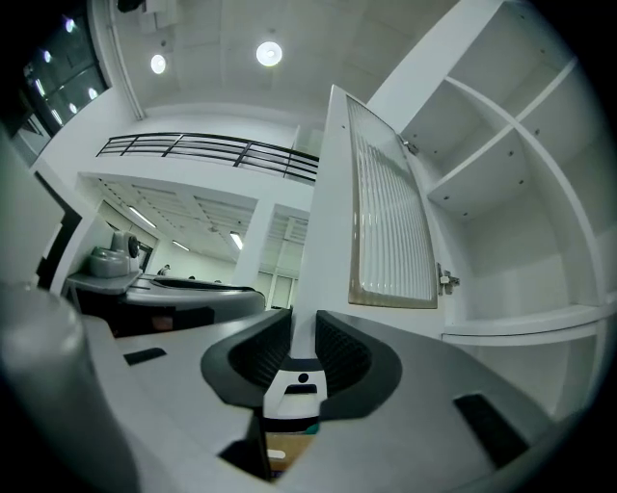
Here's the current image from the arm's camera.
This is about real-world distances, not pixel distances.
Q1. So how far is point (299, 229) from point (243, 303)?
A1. Roughly 2.47 metres in a straight line.

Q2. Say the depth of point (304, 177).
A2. 2.25 metres from the camera.

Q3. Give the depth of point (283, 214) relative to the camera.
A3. I'd say 1.92 metres.

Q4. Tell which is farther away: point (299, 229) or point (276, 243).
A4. Point (276, 243) is farther.

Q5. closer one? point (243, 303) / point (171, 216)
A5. I'd say point (243, 303).

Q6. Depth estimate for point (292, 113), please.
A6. That's 2.61 metres.

